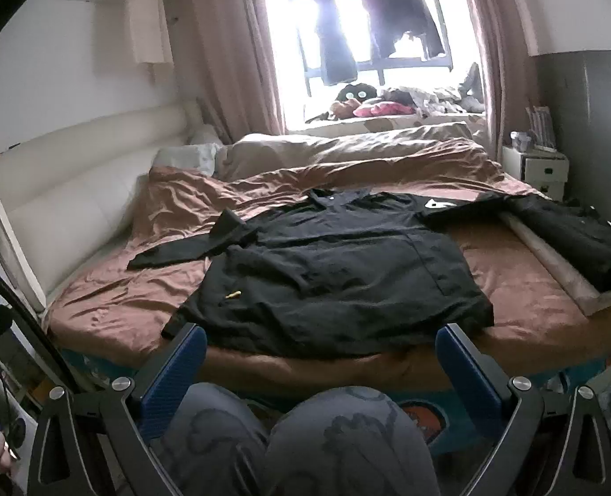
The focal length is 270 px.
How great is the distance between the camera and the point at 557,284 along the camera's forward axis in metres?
0.335

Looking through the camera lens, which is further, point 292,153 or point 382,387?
point 292,153

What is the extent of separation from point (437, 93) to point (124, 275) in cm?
225.6

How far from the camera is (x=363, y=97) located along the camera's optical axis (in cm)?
220.7

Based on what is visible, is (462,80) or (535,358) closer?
(535,358)

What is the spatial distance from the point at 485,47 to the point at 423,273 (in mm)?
1894

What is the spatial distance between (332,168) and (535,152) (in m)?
1.314

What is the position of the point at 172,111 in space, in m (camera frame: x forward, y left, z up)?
(1.621, 0.932, 0.936)

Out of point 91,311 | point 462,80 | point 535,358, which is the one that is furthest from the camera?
point 462,80

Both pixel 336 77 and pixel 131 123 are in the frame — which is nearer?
pixel 131 123

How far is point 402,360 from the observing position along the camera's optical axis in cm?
33.1

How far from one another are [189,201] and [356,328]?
1039mm

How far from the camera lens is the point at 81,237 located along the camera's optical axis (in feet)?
2.825

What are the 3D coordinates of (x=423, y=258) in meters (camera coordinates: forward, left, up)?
(0.493, -0.221, -0.019)

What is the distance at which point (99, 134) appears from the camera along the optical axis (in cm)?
103.4

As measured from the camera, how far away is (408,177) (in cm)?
109.0

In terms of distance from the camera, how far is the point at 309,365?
14.07 inches

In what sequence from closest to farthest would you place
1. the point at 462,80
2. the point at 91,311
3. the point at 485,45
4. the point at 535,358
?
the point at 535,358, the point at 91,311, the point at 485,45, the point at 462,80

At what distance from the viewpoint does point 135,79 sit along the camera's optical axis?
1.324 metres

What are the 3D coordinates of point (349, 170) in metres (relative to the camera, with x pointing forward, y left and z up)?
(1.165, -0.188, 0.332)

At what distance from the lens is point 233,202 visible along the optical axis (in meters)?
1.192

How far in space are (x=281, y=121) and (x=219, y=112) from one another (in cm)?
49.4

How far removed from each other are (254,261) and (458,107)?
6.780ft
